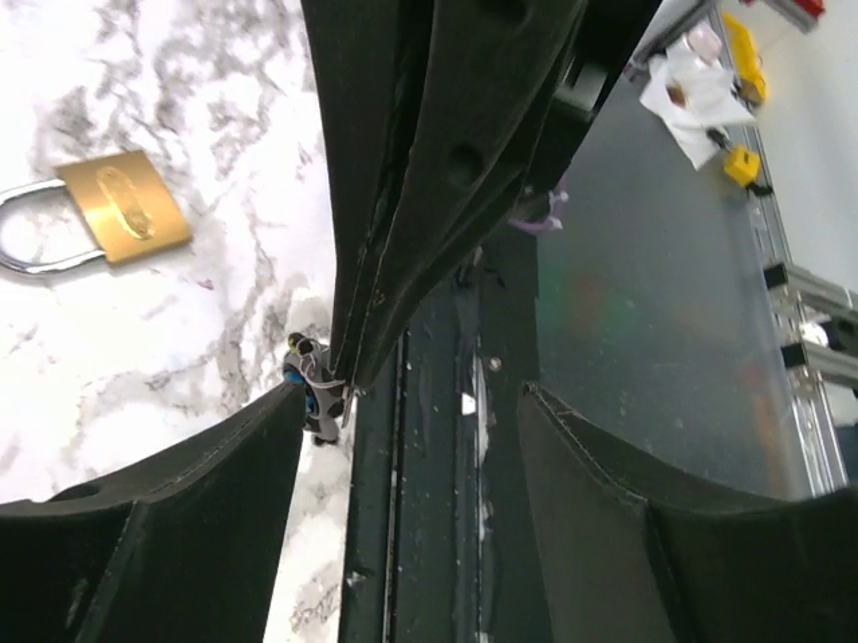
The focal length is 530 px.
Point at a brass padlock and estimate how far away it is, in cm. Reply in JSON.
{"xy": [124, 200], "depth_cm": 31.2}
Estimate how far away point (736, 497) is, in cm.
7.0
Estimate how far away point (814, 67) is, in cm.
221.8
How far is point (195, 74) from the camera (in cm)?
38.2
